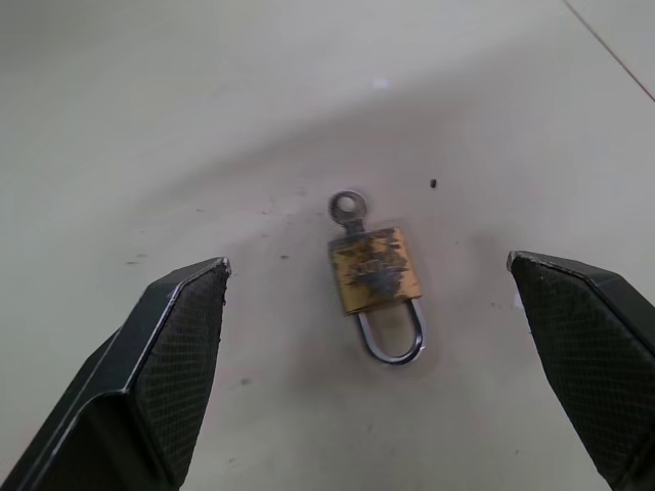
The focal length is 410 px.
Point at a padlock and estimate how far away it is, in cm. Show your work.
Pixel: (372, 263)
Edge pixels: (350, 191), (402, 364)
Apparent size = sqrt((402 - 350)**2 + (364 - 191)**2) = 181 px
Physical size ~ 5.8 cm
Depth = focal length * physical size / apparent size = 410 * 5.8 / 181 = 13.1 cm
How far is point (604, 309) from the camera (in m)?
0.07
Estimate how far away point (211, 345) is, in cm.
8.6
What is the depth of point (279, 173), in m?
0.14
